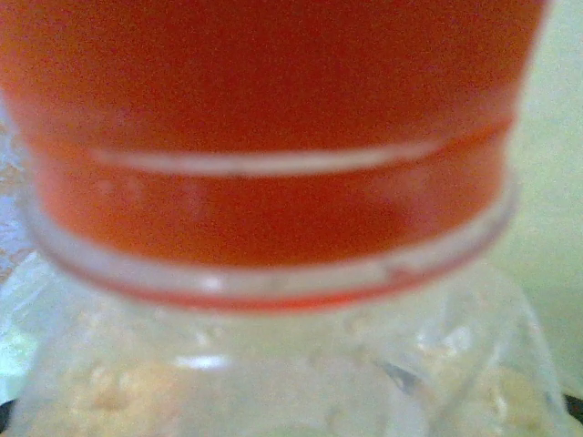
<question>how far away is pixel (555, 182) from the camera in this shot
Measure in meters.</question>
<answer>Around 0.186 m.</answer>
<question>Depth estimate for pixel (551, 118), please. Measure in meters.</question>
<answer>Around 0.178 m.</answer>
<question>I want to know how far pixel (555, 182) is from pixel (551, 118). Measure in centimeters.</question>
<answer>Around 3.3 cm.</answer>
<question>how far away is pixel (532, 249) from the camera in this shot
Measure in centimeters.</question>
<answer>Around 20.8 cm.</answer>
